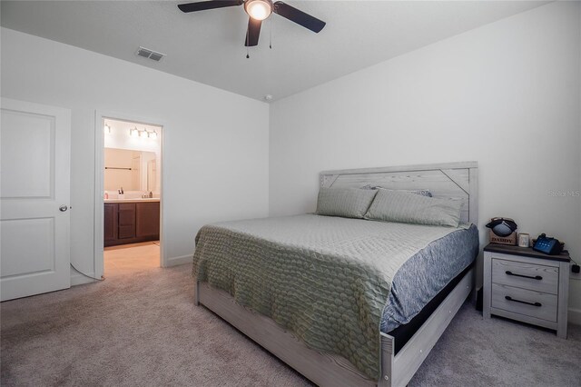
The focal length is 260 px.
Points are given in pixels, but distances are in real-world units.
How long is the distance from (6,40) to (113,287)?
2578 millimetres

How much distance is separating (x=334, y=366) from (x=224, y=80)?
11.8 ft

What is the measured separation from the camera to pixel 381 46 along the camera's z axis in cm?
280

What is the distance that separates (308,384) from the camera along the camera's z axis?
1382 millimetres

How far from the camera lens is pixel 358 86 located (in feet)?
11.1

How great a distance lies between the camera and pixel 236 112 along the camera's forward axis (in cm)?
423

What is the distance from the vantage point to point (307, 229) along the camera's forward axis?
2.04 meters

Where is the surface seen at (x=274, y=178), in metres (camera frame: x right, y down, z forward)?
(-0.28, -0.26, 4.58)

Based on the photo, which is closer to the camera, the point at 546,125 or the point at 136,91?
the point at 546,125

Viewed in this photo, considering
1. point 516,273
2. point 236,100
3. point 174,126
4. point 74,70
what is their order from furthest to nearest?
point 236,100 > point 174,126 > point 74,70 > point 516,273

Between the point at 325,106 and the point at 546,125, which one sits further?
the point at 325,106

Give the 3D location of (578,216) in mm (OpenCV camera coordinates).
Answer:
(2216, 178, 2021)

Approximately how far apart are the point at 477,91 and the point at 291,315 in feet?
8.57

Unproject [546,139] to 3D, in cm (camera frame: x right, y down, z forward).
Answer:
(209, -44, 215)

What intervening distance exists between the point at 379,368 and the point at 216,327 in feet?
4.35

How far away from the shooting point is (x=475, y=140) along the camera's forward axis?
98.3 inches

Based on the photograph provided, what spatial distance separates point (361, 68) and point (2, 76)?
3729 millimetres

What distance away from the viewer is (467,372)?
1.47 meters

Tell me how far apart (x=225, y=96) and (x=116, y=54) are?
1.47m

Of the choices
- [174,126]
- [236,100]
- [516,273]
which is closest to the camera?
[516,273]

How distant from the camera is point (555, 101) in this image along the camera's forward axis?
2113mm

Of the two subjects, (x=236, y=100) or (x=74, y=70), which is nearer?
(x=74, y=70)

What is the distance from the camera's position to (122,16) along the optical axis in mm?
2324
